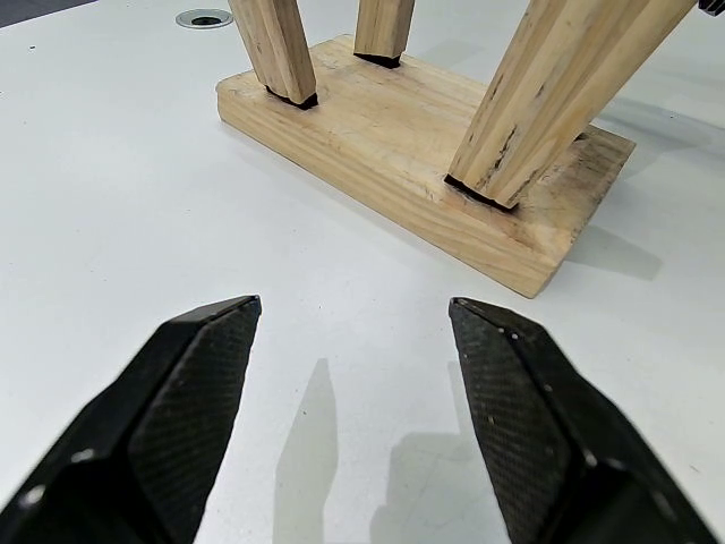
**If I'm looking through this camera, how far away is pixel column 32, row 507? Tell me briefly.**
0.100 metres.

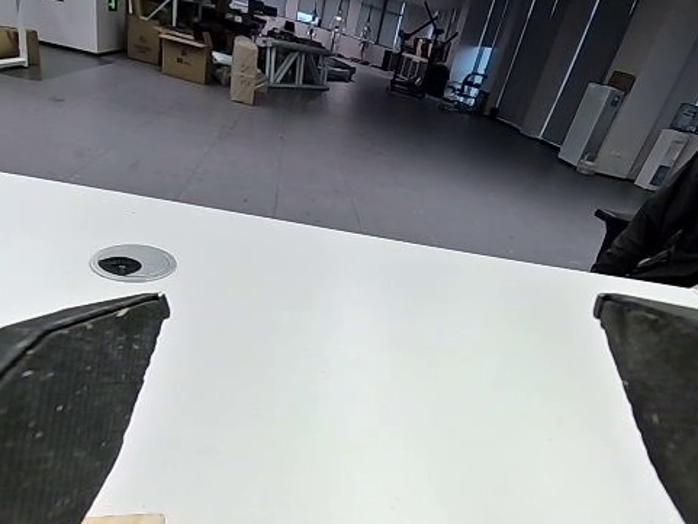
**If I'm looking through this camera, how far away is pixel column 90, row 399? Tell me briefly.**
0.077 metres.

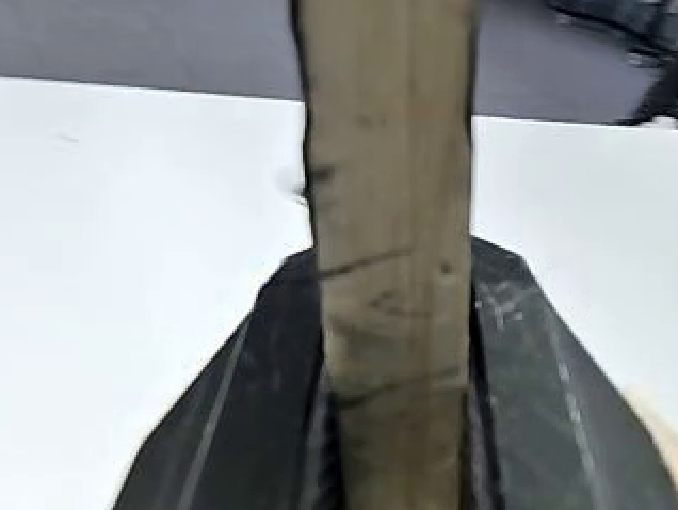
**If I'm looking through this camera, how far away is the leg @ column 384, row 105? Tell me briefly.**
0.053 metres.

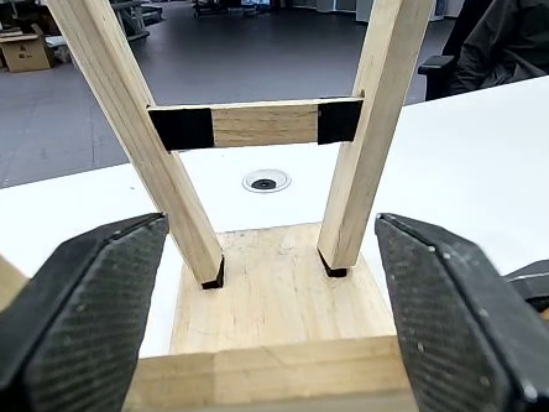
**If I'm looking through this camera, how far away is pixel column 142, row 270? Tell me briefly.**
0.089 metres.

